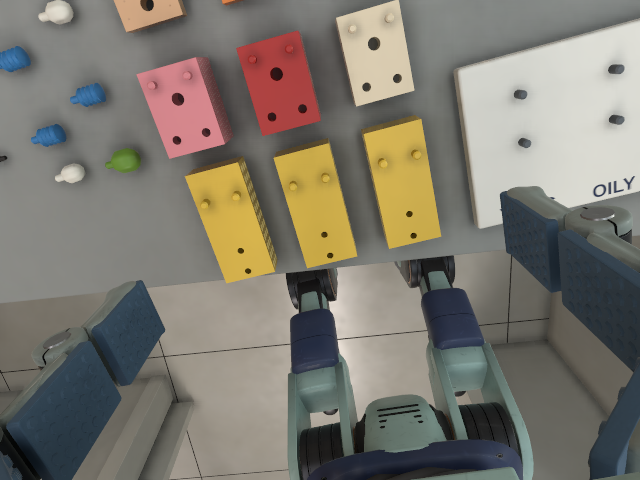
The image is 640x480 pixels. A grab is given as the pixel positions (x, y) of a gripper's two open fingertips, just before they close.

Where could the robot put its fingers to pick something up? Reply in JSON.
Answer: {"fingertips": [[80, 74], [99, 115]]}

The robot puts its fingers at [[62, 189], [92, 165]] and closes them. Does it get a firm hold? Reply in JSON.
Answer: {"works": true}

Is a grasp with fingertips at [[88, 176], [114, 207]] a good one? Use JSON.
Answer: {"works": false, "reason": "finger_hits_object"}

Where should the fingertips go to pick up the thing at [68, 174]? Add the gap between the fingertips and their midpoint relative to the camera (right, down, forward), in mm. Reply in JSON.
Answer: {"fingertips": [[60, 157], [86, 190]], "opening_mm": 39, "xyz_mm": [-251, -67, 449]}

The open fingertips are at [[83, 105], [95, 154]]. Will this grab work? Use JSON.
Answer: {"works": false, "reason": "misses"}

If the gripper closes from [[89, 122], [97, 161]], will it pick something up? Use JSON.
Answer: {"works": false, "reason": "misses"}

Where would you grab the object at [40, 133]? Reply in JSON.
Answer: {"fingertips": [[41, 115], [60, 154]]}

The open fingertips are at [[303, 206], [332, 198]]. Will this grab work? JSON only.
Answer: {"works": false, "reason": "too_narrow"}

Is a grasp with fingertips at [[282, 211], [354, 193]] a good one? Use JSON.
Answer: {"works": true}

